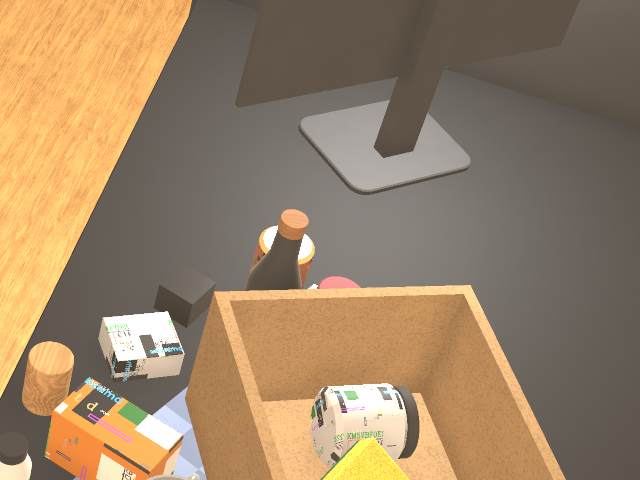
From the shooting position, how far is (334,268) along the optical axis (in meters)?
1.780

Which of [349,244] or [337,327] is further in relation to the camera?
[349,244]

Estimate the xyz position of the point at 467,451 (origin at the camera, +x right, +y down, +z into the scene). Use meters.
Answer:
(0.164, 0.235, 1.536)

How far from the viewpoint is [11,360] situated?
2.713 metres

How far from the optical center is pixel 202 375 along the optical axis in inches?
58.58

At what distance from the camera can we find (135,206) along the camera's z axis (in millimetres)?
1774

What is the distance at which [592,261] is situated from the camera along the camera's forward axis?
1.924 m

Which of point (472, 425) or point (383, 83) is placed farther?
point (383, 83)

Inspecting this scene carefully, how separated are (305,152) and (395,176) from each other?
0.131 meters

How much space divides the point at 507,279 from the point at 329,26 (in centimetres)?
41.3

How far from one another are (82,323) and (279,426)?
0.260 metres

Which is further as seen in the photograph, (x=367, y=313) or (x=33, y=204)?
(x=33, y=204)

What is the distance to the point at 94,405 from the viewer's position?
4.651 feet

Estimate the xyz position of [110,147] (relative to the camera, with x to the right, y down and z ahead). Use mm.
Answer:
(-495, -218, 3272)

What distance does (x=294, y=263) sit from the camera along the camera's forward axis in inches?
58.95

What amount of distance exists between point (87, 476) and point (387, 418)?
1.060ft

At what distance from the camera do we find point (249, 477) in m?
1.343
